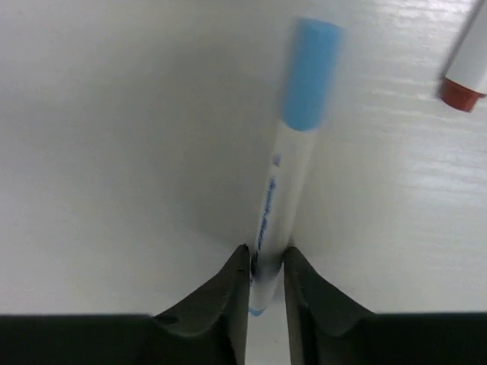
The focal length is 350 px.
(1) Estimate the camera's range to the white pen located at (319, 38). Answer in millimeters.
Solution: 100 mm
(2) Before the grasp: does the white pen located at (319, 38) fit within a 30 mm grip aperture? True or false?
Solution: true
